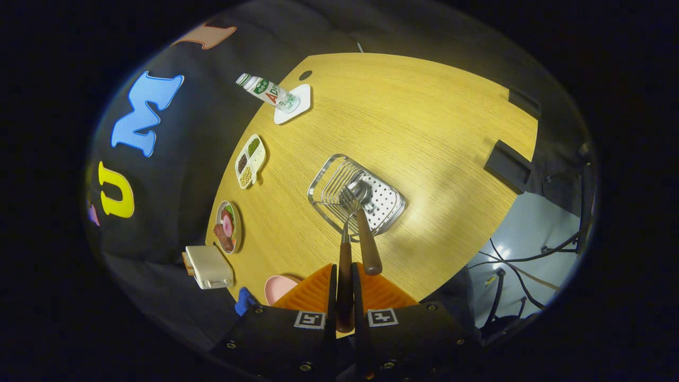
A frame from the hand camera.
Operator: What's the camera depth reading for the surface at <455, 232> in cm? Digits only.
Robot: 19.7
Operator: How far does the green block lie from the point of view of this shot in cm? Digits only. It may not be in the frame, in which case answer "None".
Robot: None
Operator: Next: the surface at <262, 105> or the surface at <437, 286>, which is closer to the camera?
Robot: surface at <437, 286>
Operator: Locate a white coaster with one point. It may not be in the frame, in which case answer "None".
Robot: <303, 98>
